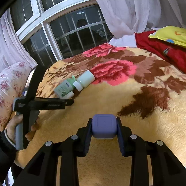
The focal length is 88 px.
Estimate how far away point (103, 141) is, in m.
0.12
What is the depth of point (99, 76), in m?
0.31
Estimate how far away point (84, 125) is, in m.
0.16
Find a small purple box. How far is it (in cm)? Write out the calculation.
Location: (104, 126)
Edge pixels: (91, 126), (117, 126)
Apparent size = 117 - 91 = 26 px
True size ≈ 3.0 cm
Distance = focal length * true size / apparent size = 88 * 3.0 / 26 = 10.2 cm
